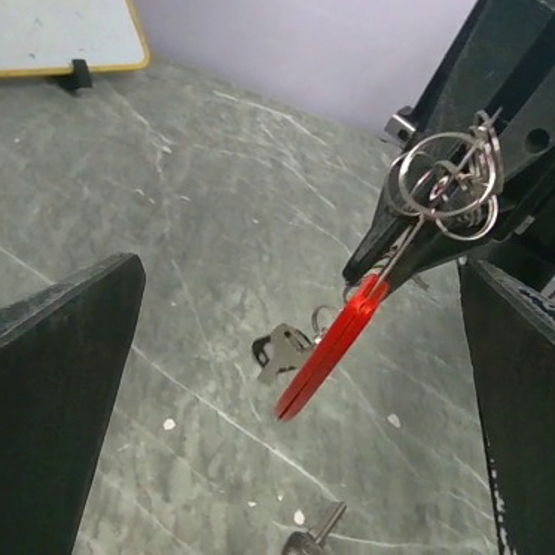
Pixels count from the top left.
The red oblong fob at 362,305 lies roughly 19 mm from the fingertips.
